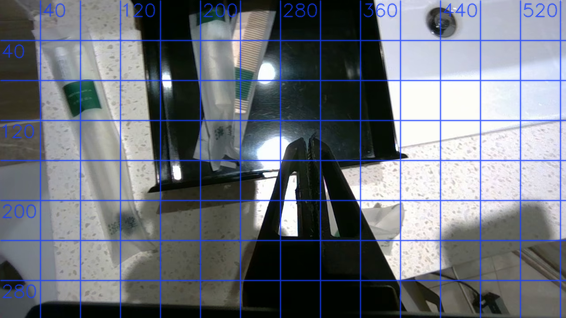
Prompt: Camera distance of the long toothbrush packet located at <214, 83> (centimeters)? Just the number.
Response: 25.0

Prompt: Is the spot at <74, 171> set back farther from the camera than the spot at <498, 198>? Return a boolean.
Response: False

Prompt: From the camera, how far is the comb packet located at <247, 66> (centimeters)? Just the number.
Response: 27.0

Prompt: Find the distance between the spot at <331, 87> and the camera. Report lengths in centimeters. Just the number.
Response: 28.4

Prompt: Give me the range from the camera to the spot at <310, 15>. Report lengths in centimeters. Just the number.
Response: 28.7

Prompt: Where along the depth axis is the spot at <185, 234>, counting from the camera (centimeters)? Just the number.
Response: 25.8

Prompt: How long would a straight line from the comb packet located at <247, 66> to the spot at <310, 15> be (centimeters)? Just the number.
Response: 8.6

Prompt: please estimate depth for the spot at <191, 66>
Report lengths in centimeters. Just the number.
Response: 27.0

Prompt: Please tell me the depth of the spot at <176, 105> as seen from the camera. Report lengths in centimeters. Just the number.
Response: 26.4

